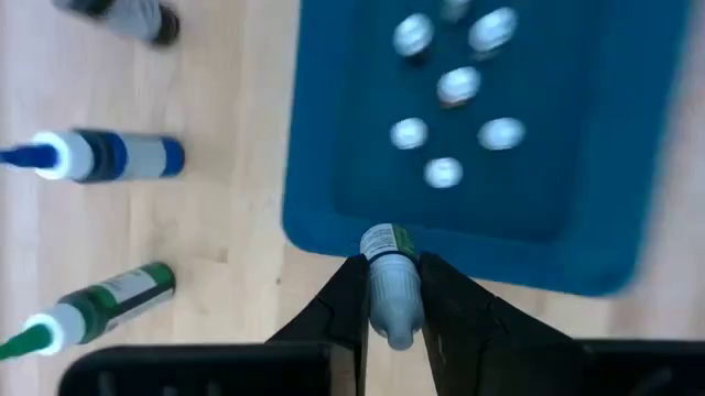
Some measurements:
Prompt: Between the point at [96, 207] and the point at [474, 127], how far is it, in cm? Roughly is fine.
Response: About 33 centimetres.

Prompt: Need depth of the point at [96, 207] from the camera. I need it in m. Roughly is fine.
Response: About 0.32 metres.

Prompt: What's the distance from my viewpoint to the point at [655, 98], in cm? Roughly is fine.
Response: About 18 centimetres.

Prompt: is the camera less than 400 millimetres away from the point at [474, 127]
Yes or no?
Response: Yes.

